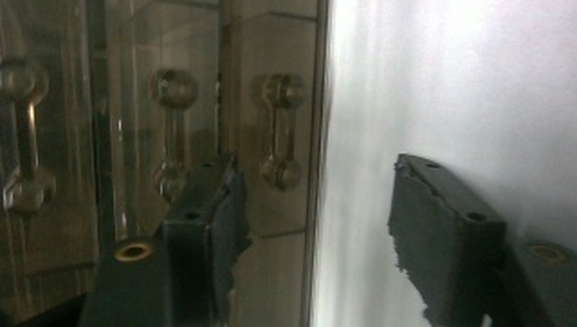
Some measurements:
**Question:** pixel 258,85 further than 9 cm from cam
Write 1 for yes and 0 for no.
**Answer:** 1

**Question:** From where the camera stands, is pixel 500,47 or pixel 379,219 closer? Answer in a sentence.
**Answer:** For pixel 500,47 versus pixel 379,219, closer to the camera is pixel 500,47.

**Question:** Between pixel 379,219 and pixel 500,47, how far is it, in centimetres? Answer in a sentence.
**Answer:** A string stretched from pixel 500,47 to pixel 379,219 would measure 5.3 cm.

